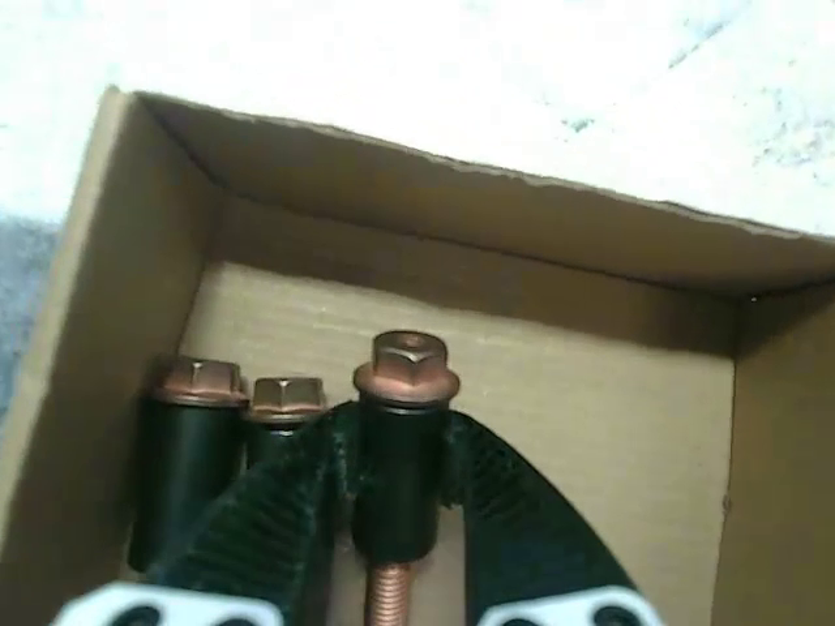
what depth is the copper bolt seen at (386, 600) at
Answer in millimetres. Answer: 125 millimetres
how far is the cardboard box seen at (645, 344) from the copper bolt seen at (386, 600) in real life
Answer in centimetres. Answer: 9.2 centimetres
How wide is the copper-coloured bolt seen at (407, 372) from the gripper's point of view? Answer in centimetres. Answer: 1.8 centimetres
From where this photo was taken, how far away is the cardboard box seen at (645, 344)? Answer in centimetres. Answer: 16.0 centimetres
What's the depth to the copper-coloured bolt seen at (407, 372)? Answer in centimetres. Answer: 11.7 centimetres
